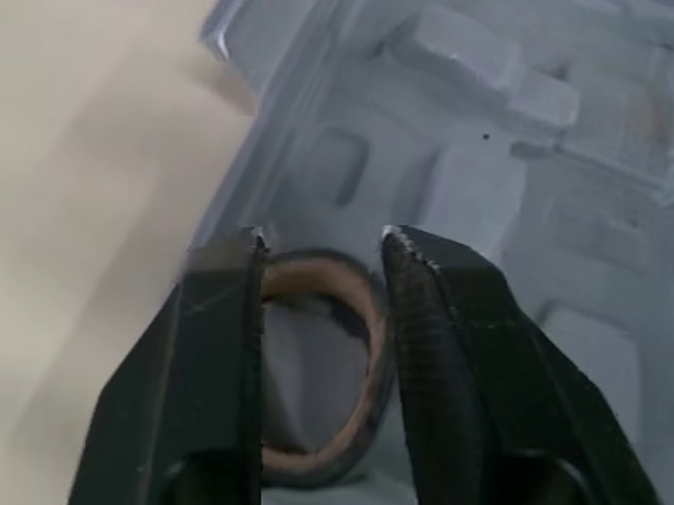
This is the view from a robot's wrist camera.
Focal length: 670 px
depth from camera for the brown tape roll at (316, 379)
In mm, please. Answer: Roughly 134 mm.
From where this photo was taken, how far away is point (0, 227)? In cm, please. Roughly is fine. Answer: Its depth is about 14 cm.
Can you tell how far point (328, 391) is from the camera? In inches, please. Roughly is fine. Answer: 5 in or so.
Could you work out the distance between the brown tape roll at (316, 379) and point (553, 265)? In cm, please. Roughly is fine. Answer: Close to 7 cm.
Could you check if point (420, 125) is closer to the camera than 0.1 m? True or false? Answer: False
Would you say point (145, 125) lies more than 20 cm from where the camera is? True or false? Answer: False
